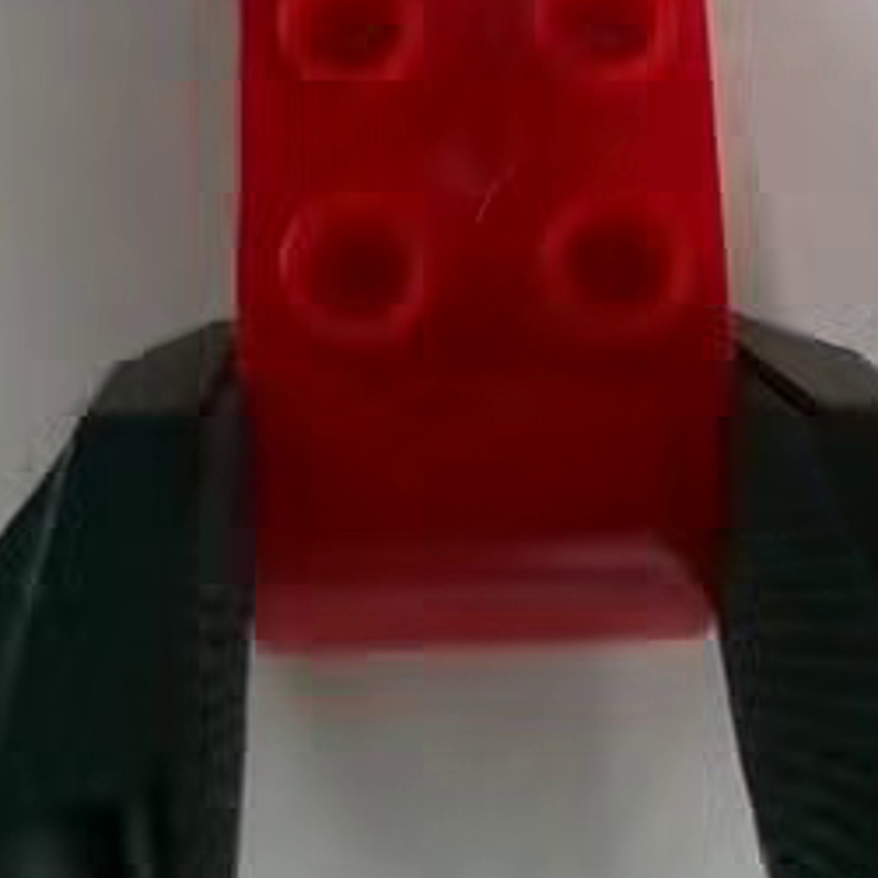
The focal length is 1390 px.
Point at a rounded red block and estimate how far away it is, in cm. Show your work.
Location: (480, 239)
Edge pixels: (243, 241), (723, 231)
Span in pixels = sqrt((723 - 243)^2 + (241 - 231)^2) = 480 px
Actual span: about 2.9 cm
Depth = focal length * actual span / span in pixels = 1390 * 2.9 / 480 = 8.4 cm
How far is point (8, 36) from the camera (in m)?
0.118
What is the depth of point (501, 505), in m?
0.083
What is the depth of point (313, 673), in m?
0.104
